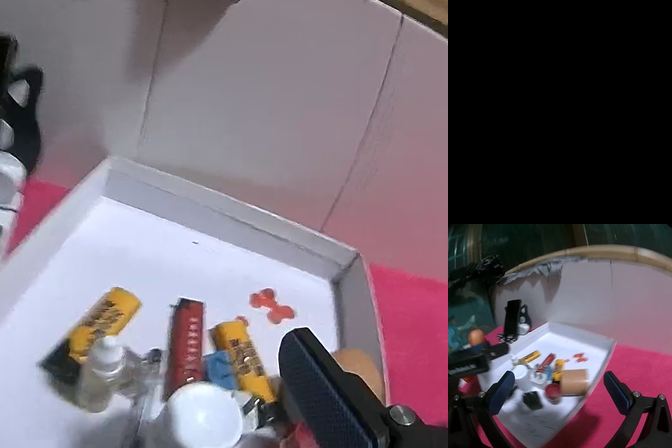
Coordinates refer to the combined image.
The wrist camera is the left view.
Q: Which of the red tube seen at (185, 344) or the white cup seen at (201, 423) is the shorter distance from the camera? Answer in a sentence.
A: Measured from the camera, the closer of the red tube seen at (185, 344) and the white cup seen at (201, 423) is the white cup.
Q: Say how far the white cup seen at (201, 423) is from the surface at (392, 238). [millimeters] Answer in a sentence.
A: The white cup seen at (201, 423) and the surface at (392, 238) sit about 328 mm from each other.
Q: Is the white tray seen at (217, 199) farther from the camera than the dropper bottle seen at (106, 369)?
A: Yes
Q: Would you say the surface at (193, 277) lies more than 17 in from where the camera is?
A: No
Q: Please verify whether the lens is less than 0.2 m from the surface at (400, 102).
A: No
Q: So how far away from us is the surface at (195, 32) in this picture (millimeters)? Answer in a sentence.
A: Seen from the camera, the surface at (195, 32) lies at a depth of 281 mm.
